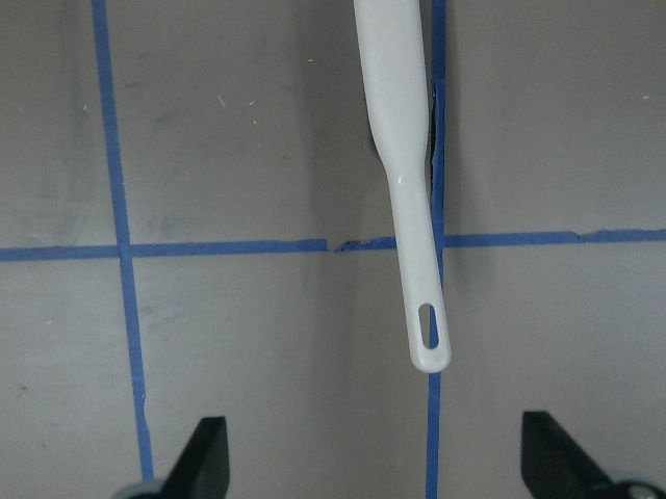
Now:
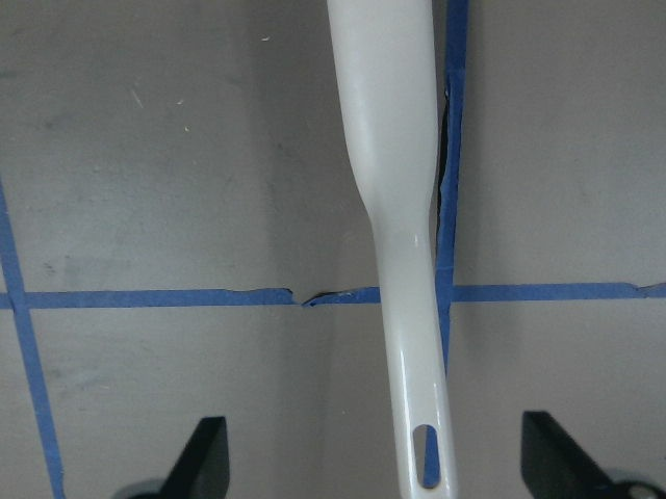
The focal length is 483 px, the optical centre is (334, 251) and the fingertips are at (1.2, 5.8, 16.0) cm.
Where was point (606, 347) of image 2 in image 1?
[559, 282]
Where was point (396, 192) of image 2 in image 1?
[403, 147]
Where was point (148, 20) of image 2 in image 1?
[231, 48]
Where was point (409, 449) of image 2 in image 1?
[416, 323]
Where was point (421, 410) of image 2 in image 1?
[424, 294]
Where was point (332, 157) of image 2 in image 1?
[356, 142]
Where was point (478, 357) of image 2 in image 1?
[464, 290]
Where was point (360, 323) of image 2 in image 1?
[377, 265]
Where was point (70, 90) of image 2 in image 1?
[175, 96]
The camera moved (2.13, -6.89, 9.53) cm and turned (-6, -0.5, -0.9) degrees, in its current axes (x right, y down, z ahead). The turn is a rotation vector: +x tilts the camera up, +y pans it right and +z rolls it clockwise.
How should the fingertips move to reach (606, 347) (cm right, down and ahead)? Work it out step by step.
In image 1: (559, 282)
Lens distortion: small
Without the rotation = (559, 282) rotated by (6, 0.5, 0.9) degrees = (564, 235)
Disparity in y = 235 - 347 = -112 px
Pixels from centre = 235 - 251 = -16 px
Depth = (focal length · move down - pixels from centre · move ahead) / disparity = (483 · (-6.89) - (-16) · 9.53) / (-112) = (-3327.87 - (-152.48)) / (-112) = -3175.39 / (-112) = 28.4 cm
Right of the camera = (x - centre x) · depth / focal length = (606 - 334) · 28.4 / 483 = 16.0 cm
Down from the camera = (y - centre y) · depth / focal length = (347 - 251) · 28.4 / 483 = 5.6 cm
From the fingertips = (right, down, depth) - fingertips = (16.0, 5.6, 28.4) - (1.2, 5.8, 16.0) = (14.8, -0.2, 12.4) cm
Between the fingers? no
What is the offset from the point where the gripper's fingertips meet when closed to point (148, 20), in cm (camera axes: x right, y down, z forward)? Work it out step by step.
In image 1: (231, 48)
Lens distortion: small
Without the rotation = (231, 48) rotated by (6, 0.5, 0.9) degrees = (234, -16)
Disparity in x = 234 - 148 = 86 px
Pixels from centre = 234 - 334 = -100 px
Depth = (focal length · move right - pixels from centre · move ahead) / disparity = (483 · 2.13 - (-100) · 9.53) / 86 = (1028.79 - (-953)) / 86 = 1981.79 / 86 = 23.0 cm
Right of the camera = (x - centre x) · depth / focal length = (148 - 334) · 23.0 / 483 = -8.9 cm
Down from the camera = (y - centre y) · depth / focal length = (20 - 251) · 23.0 / 483 = -11.0 cm
From the fingertips = (right, down, depth) - fingertips = (-8.9, -11.0, 23.0) - (1.2, 5.8, 16.0) = (-10.1, -16.8, 7.0) cm
Between the fingers? no
